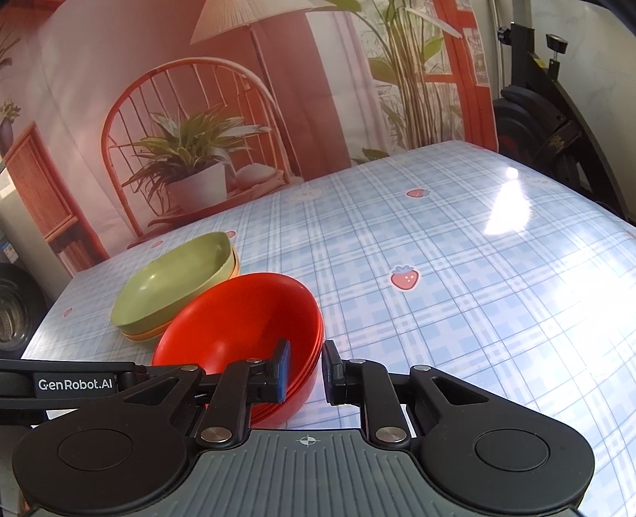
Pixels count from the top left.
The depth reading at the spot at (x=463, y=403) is seven centimetres.
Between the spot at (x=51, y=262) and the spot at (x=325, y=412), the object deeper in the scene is the spot at (x=51, y=262).
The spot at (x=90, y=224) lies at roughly sixty-one centimetres from the camera.
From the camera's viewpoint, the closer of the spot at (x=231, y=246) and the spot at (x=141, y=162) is the spot at (x=231, y=246).
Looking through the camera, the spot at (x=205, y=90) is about forty-eight centimetres away.
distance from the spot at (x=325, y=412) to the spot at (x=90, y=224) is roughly seventy-five centimetres
